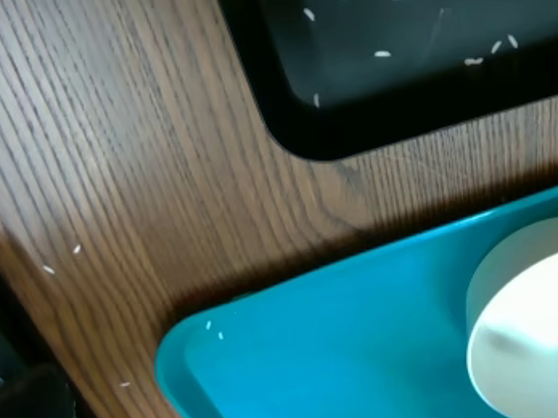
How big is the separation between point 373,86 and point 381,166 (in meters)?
0.043

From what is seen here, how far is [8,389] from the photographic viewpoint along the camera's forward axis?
0.271ft

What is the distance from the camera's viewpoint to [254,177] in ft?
0.868

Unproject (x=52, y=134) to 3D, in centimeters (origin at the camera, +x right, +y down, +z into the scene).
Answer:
(-10.7, -3.6, 25.8)

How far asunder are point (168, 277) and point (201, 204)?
0.168ft

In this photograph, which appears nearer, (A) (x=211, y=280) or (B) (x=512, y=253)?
(B) (x=512, y=253)

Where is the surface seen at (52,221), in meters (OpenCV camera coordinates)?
(-0.117, 0.006, 0.281)

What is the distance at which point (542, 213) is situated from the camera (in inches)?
10.28

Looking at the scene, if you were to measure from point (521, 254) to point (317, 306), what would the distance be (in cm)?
11.5

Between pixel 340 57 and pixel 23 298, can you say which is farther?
pixel 23 298

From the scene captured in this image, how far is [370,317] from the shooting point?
30.3cm

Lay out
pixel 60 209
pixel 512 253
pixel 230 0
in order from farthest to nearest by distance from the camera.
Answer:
pixel 60 209
pixel 512 253
pixel 230 0

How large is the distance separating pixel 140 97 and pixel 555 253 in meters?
0.203

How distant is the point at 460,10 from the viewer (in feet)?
0.714

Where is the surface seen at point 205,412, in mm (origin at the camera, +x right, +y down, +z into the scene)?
(-47, 130, 338)

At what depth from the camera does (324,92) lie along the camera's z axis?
0.237 m

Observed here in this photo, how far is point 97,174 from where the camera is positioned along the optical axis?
267 mm

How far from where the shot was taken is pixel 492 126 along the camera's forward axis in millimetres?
246

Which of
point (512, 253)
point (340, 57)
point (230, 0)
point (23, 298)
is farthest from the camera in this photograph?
point (23, 298)

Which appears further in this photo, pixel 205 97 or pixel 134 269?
pixel 134 269

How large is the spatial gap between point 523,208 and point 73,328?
26.3 centimetres

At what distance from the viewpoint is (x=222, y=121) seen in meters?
0.251

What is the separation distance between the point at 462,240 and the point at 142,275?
0.579 feet
